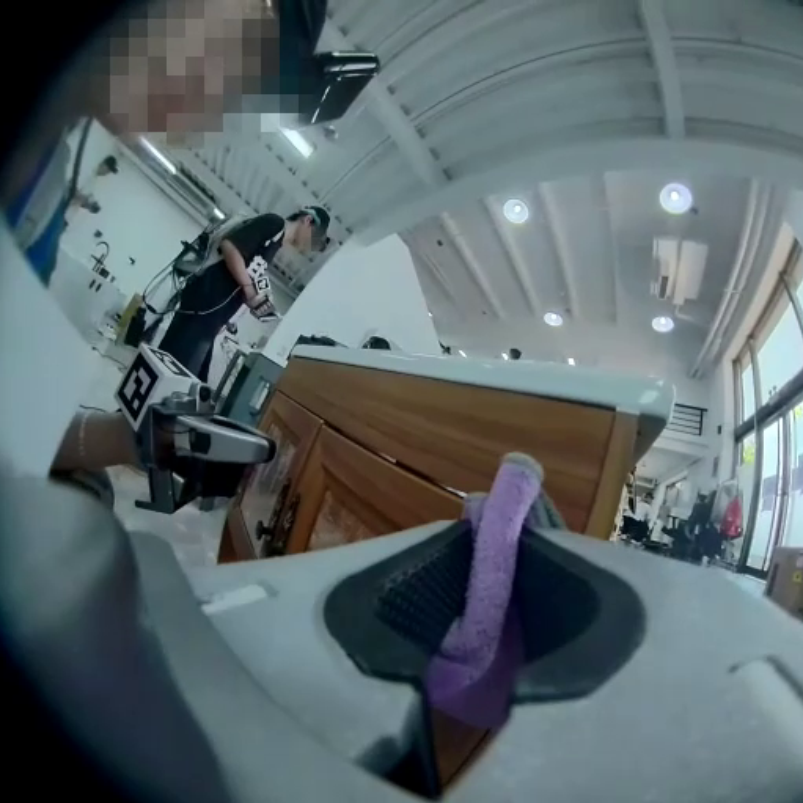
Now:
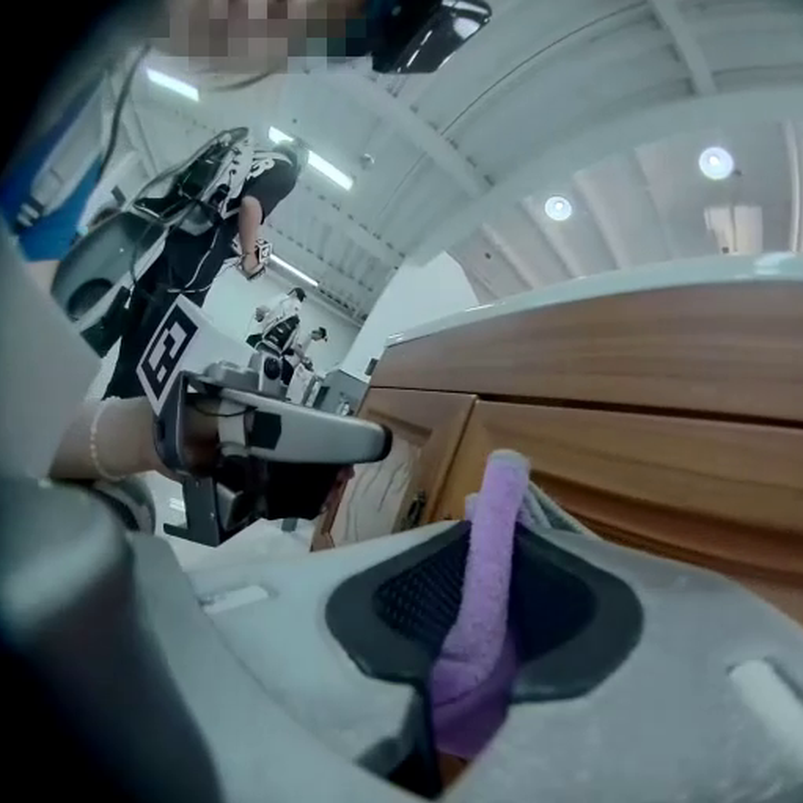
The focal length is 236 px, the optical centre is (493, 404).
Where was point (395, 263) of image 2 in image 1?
[340, 237]
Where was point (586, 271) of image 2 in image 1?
[531, 275]
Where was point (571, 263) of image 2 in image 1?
[520, 264]
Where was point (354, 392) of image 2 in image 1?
[271, 377]
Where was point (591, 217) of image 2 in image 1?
[547, 225]
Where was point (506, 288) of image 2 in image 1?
[452, 275]
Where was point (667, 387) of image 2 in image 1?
[379, 444]
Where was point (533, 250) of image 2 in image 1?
[485, 246]
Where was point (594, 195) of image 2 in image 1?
[554, 205]
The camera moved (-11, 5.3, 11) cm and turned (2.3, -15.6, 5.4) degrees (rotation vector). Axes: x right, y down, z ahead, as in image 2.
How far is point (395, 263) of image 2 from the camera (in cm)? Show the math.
Same point in image 1: (340, 237)
Lens distortion: too large to triangulate
Depth by eye ~ 315.8 cm
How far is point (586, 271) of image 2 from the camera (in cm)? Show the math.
Same point in image 1: (531, 275)
Lens distortion: too large to triangulate
Depth by eye ~ 624.0 cm
